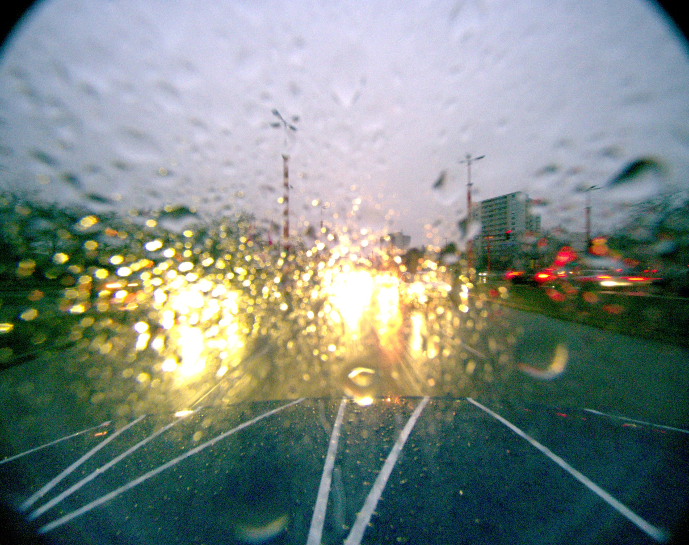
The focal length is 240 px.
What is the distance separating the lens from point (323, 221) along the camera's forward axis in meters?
40.3

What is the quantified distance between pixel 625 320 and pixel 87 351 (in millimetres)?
14022

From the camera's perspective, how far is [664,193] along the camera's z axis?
40978mm

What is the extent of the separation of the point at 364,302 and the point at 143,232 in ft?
148

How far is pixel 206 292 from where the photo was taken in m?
9.25

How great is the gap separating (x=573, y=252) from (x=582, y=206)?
5.77 m

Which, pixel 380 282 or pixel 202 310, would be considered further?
pixel 380 282

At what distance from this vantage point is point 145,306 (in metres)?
12.7

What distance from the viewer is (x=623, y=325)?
586cm

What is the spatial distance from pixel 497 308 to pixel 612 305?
4.60 metres

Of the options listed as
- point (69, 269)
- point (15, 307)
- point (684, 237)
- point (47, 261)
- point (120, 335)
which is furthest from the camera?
point (69, 269)

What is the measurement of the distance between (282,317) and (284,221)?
9.96 m

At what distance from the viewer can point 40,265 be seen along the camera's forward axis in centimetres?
5518

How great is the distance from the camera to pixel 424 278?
1159 cm

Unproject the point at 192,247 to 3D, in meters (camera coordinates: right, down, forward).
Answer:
(-14.38, -2.54, 22.64)

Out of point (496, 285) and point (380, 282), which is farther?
point (380, 282)

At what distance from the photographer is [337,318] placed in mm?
8859

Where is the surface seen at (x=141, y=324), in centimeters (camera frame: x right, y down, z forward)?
(-713, 171, 844)

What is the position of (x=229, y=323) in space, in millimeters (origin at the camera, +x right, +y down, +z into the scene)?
(-4661, 1944, 9665)

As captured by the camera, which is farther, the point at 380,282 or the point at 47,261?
the point at 47,261

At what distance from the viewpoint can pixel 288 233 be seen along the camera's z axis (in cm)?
1739

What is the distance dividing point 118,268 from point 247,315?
69183 mm

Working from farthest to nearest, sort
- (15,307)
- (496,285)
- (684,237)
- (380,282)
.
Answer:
1. (684,237)
2. (380,282)
3. (496,285)
4. (15,307)
